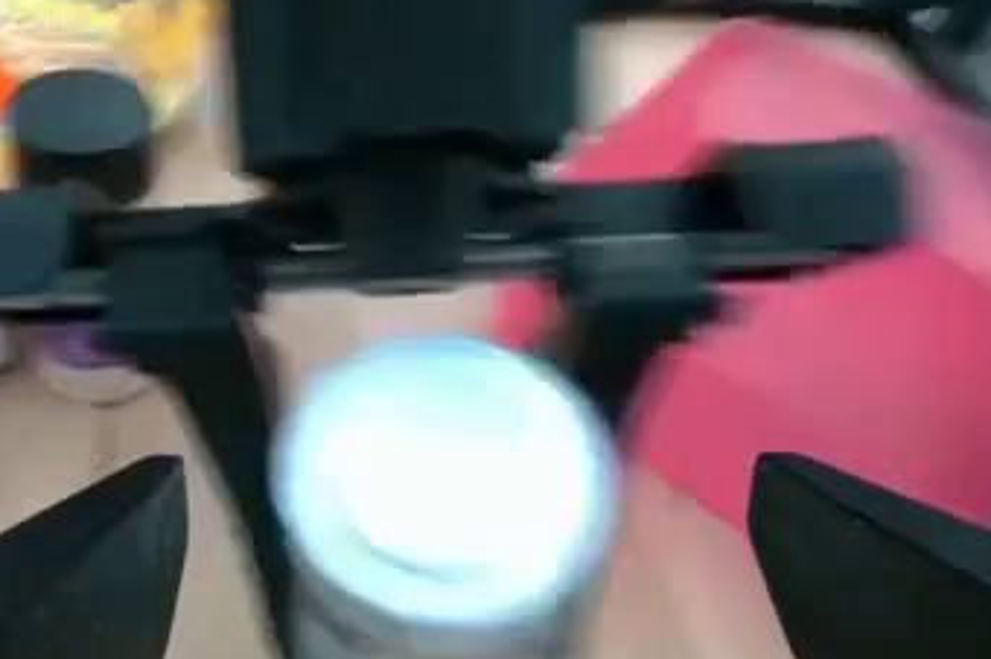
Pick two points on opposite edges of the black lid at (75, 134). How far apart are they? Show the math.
True size ≈ 4.0 cm
Opposite edges: (6, 130), (148, 139)
Apparent size = sqrt((148 - 6)^2 + (139 - 130)^2) = 142 px
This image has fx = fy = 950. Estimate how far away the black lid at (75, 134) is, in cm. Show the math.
Distance = focal length * true size / apparent size = 950 * 4.0 / 142 = 26.8 cm
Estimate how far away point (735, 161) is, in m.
0.163
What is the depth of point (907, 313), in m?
0.447
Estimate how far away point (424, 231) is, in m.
0.161
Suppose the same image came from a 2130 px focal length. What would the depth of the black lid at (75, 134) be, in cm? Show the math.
Distance = focal length * true size / apparent size = 2130 * 4.0 / 142 = 60.0 cm
